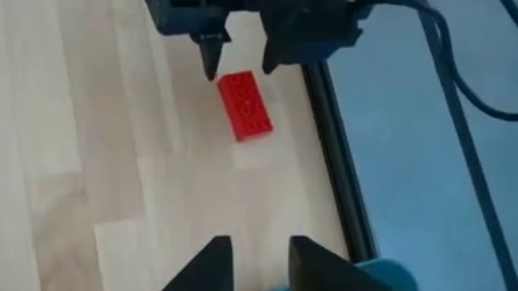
| camera range to the red block | 42.9 cm. |
| max dimension of the red block | 6.5 cm. |
| width (the red block) | 3.5 cm. |
